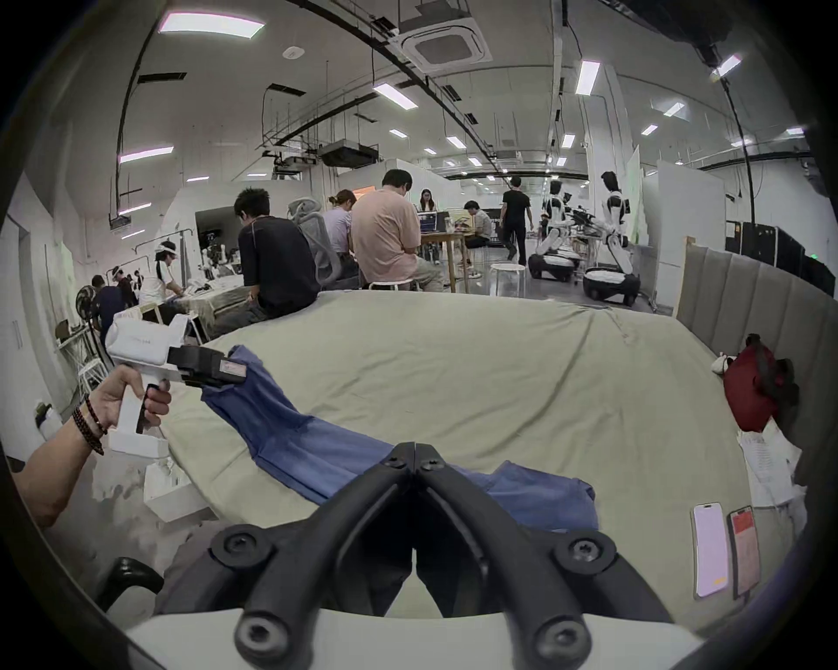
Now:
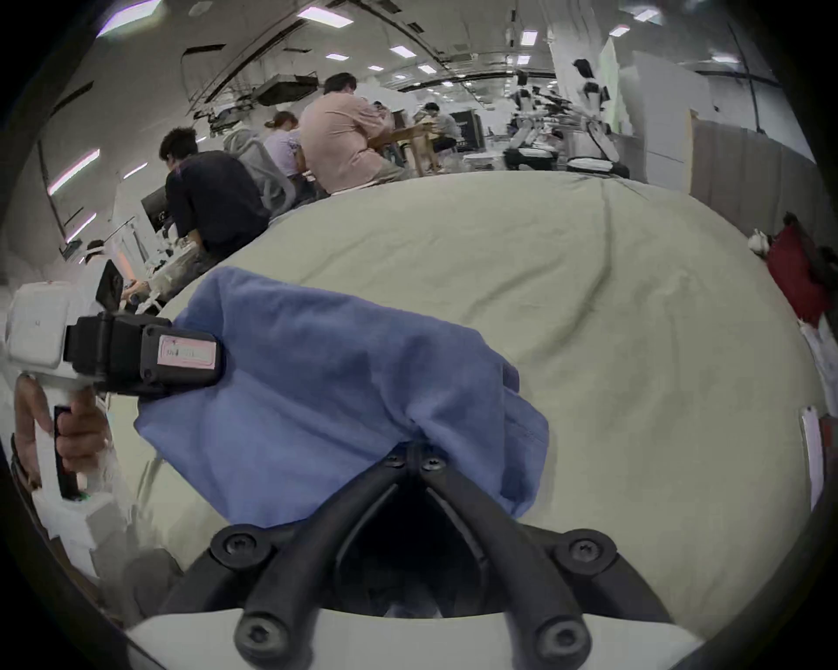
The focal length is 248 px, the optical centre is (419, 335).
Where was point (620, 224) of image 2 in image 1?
[579, 368]
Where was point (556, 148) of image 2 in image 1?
[579, 254]
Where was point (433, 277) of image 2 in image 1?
[437, 401]
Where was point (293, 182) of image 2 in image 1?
[340, 258]
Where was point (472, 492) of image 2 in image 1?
on the gripper
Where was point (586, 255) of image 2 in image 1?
[536, 397]
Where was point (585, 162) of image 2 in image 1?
[601, 275]
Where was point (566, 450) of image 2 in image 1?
hidden
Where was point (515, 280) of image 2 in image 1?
[482, 412]
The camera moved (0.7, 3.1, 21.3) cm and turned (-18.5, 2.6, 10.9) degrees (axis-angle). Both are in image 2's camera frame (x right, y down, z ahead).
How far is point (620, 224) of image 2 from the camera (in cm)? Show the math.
Match in image 1: (579, 368)
Lens distortion: too large to triangulate
Estimated depth ~ 30.9 cm
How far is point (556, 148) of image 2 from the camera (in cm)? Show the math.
Match in image 1: (579, 254)
Lens distortion: too large to triangulate
Estimated depth ~ 251.2 cm
